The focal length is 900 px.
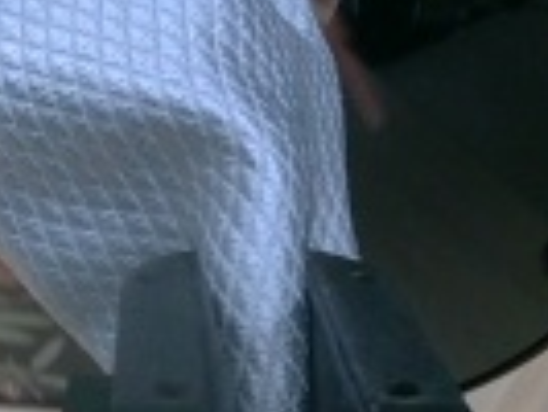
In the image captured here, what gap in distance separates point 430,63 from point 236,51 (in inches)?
2.59

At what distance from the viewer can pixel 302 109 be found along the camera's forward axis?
10.2 cm

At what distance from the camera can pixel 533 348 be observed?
0.222 meters

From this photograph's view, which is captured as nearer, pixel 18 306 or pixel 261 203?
pixel 261 203

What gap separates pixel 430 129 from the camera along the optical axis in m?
0.166

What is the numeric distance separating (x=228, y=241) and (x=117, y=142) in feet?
0.051

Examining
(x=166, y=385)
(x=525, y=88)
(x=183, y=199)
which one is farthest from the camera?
(x=525, y=88)

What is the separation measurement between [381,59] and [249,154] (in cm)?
6.6

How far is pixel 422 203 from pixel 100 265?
0.093 meters

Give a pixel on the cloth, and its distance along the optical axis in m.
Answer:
(113,43), 0.092 m

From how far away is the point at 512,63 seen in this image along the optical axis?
15.4cm

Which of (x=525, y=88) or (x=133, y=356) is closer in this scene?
(x=133, y=356)

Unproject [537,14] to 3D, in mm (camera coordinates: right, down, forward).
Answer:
(40, -29, 147)

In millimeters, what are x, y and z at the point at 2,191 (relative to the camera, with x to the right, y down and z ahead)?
(-31, -2, 98)

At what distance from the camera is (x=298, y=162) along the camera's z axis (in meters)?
0.099

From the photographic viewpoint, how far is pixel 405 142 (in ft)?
0.553

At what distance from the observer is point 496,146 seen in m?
0.169

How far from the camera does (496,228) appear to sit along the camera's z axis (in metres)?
0.188
